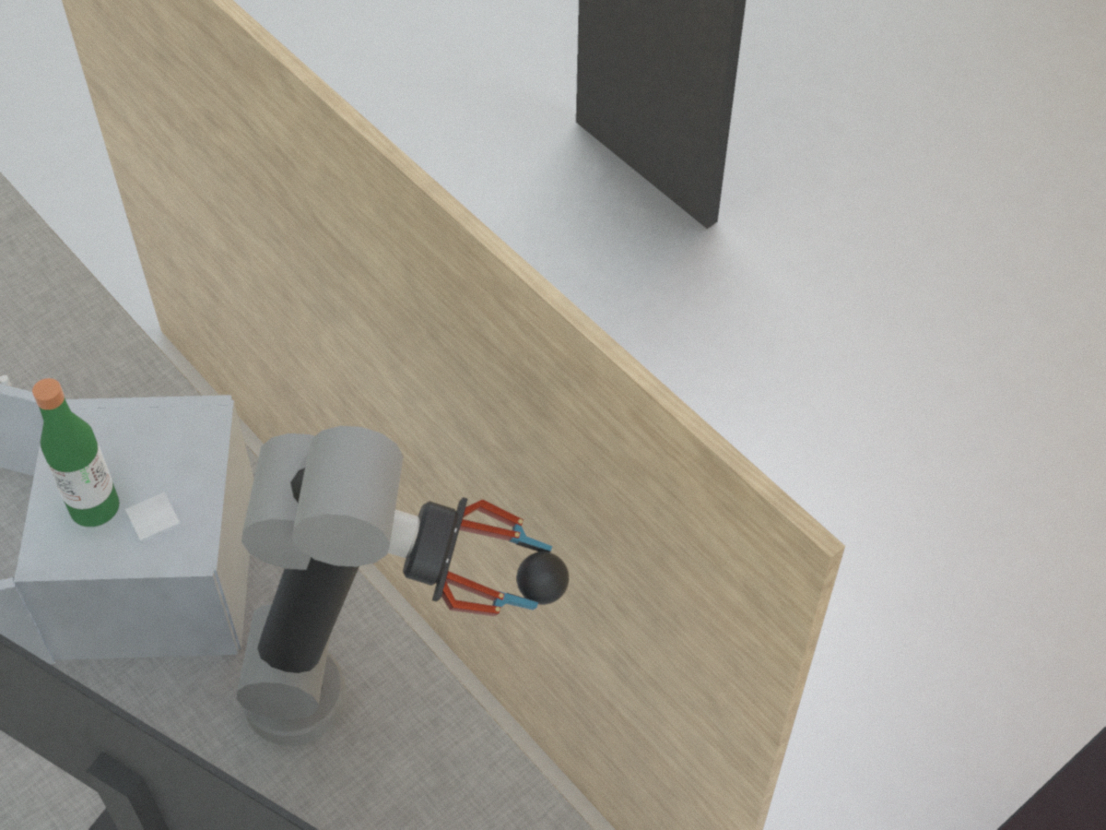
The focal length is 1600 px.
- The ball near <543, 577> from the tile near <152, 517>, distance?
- roughly 0.52 m
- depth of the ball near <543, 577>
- roughly 1.67 m
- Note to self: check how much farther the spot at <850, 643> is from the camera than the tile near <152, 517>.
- roughly 0.81 m
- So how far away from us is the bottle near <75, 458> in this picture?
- roughly 1.79 m
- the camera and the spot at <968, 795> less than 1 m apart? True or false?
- false
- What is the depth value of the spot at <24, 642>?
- roughly 1.95 m
